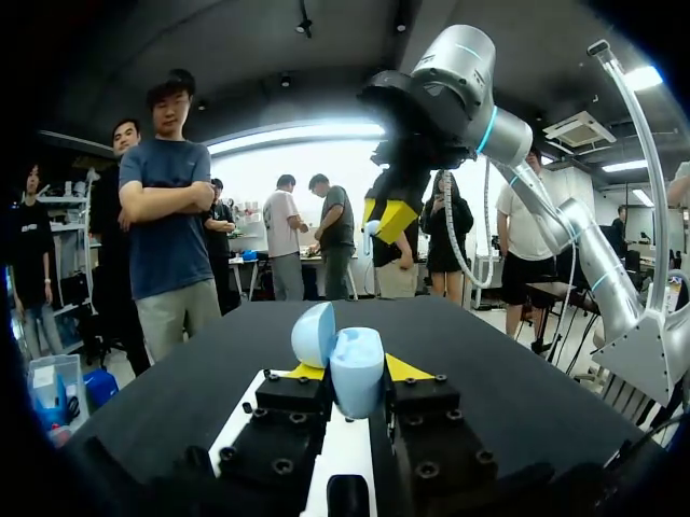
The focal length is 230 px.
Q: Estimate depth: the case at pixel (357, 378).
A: Approximately 82 mm.
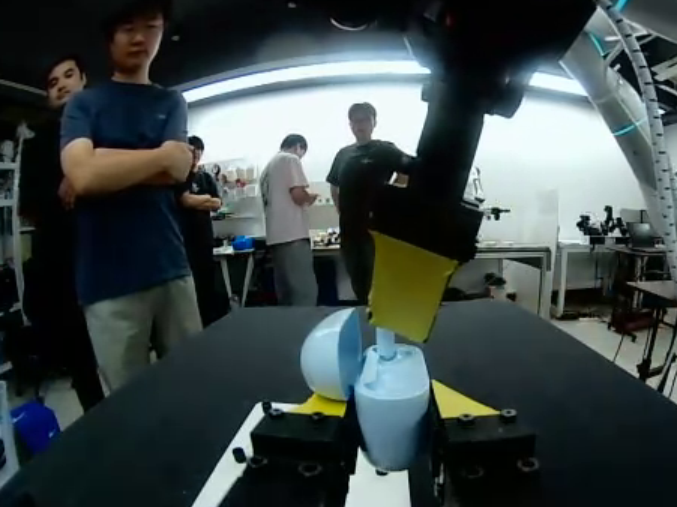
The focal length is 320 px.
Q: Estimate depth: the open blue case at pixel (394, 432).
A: Approximately 90 mm.
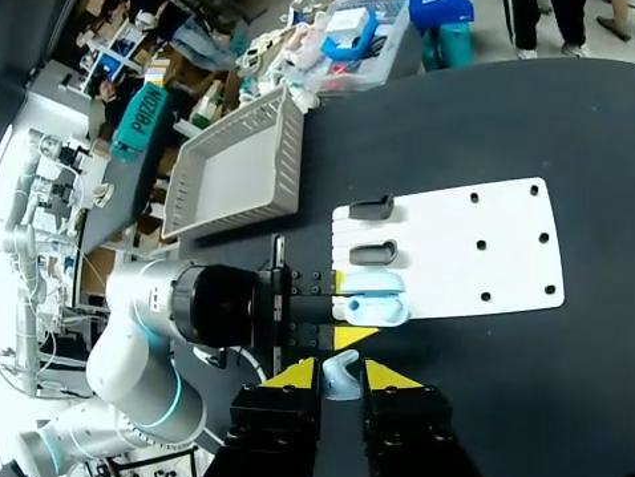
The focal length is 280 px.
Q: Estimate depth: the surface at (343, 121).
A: Approximately 461 mm.
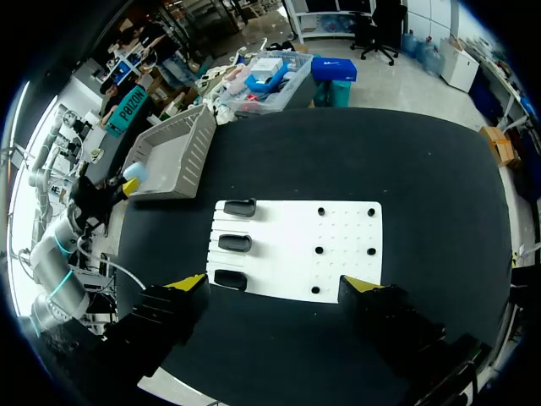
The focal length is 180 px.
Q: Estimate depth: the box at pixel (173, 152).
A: Approximately 461 mm.
